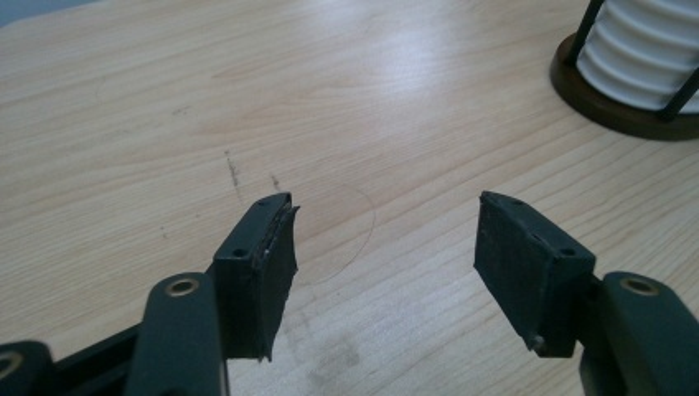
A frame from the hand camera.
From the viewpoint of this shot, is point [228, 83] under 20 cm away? No
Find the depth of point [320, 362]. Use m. Approx. 0.146 m
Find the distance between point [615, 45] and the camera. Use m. Approx. 0.196 m
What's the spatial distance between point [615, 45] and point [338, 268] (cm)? Approx. 19.4 cm
